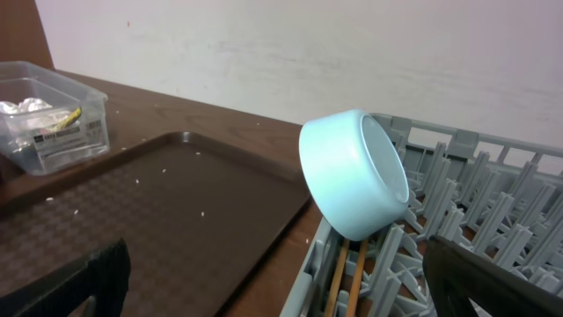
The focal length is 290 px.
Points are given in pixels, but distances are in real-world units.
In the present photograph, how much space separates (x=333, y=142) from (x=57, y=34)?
39.06 inches

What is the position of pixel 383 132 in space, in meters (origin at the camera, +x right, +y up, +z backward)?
(0.100, 0.023, -0.273)

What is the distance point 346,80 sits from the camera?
57.2 cm

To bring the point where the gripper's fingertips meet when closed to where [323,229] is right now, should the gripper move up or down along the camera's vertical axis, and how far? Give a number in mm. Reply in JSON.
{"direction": "down", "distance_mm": 20}

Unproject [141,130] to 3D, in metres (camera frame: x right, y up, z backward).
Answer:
(-0.271, 0.052, -0.561)

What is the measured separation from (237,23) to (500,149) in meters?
0.544

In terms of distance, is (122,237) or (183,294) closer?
(183,294)

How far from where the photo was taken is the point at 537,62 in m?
0.448

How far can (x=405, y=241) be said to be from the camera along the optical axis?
1.063ft

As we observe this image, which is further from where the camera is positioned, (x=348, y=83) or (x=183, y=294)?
(x=348, y=83)

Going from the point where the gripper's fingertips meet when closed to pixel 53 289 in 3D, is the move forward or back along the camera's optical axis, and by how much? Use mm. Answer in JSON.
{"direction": "back", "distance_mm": 31}

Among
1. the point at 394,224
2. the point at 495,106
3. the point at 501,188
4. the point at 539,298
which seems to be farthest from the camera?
the point at 495,106

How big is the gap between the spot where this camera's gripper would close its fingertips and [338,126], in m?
0.157

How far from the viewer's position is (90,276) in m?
0.074

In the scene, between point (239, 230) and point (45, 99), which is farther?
point (45, 99)

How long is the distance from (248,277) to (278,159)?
0.248 metres

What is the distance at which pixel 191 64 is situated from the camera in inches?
27.48

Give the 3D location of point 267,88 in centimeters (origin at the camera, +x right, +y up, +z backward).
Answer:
(-2.4, 15.5, -64.6)

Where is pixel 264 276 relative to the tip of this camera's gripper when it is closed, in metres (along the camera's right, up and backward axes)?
(-0.014, -0.088, -0.197)

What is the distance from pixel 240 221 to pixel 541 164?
0.479 metres

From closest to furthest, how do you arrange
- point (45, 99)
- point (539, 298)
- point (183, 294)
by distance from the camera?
1. point (539, 298)
2. point (183, 294)
3. point (45, 99)

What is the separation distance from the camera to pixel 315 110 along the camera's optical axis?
0.624 meters

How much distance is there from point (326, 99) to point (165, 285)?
1.516 feet

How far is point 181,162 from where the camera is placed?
0.466 meters

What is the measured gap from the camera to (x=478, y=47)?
0.468m

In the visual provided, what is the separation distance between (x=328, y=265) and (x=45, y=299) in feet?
0.700

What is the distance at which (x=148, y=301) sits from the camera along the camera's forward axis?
256 millimetres
